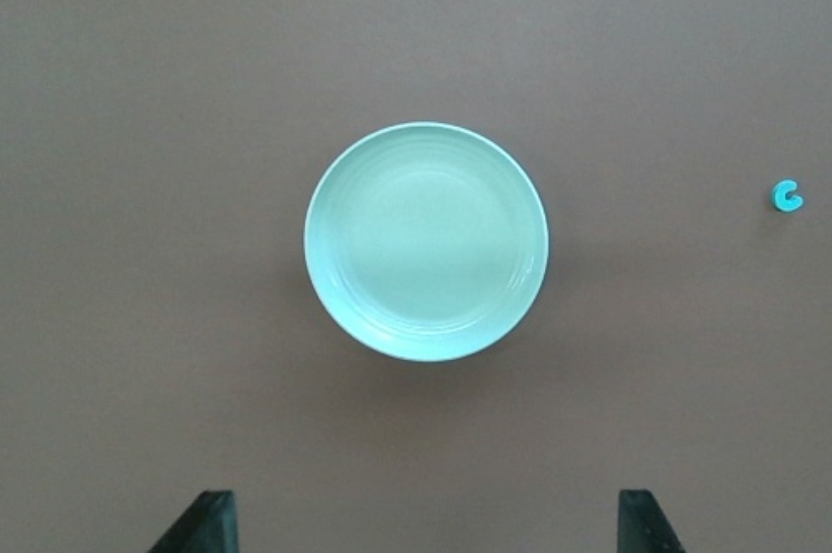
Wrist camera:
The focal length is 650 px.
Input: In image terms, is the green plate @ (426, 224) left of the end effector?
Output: yes
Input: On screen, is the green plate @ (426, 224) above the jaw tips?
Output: yes
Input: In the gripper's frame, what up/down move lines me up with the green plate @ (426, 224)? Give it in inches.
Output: up 2.3 inches
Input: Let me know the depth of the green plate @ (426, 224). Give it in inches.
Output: approx. 21.2 inches
